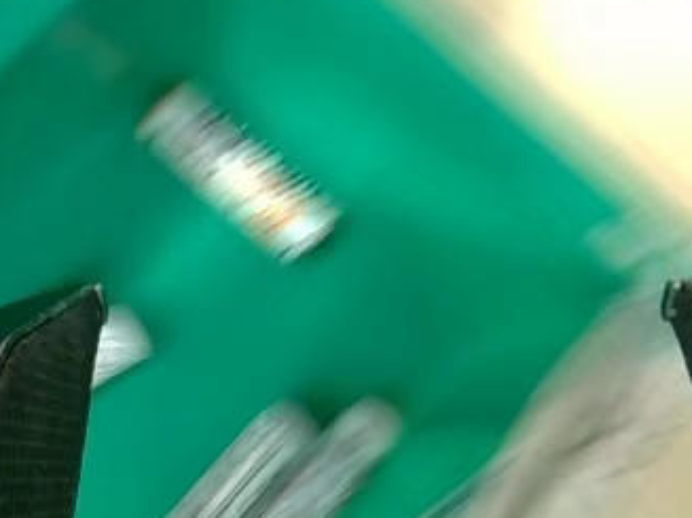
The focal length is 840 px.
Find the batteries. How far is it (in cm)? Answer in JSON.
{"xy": [235, 176], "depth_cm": 20.6}
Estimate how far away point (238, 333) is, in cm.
20.5
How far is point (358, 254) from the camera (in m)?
0.212
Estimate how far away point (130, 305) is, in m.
0.201
